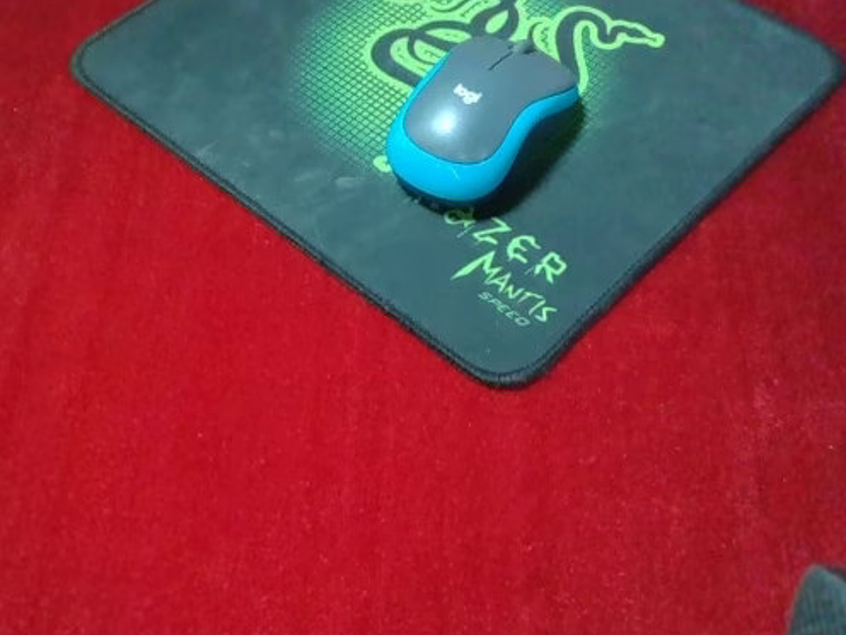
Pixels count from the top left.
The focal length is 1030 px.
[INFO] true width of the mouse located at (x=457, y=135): 2.0 in
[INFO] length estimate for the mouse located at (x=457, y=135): 3.3 in
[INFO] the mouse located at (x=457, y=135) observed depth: 16.5 in
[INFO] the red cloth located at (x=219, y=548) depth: 14.6 in
